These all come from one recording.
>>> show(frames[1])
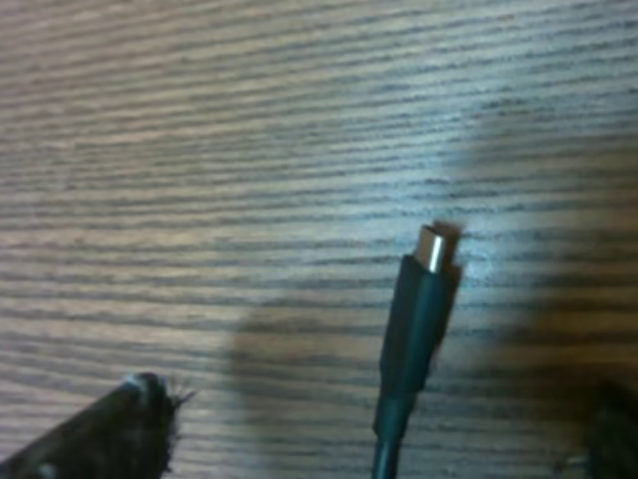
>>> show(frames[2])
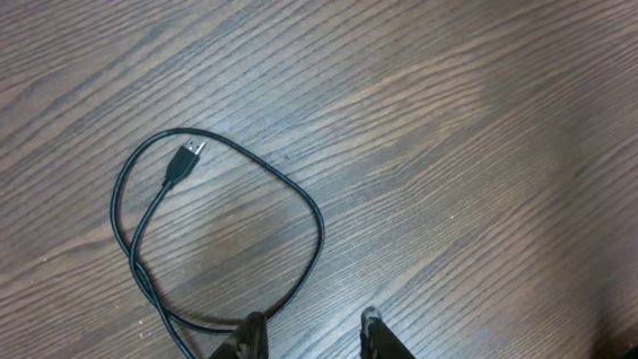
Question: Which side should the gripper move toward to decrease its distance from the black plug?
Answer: left

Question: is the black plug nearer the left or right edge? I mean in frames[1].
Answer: right

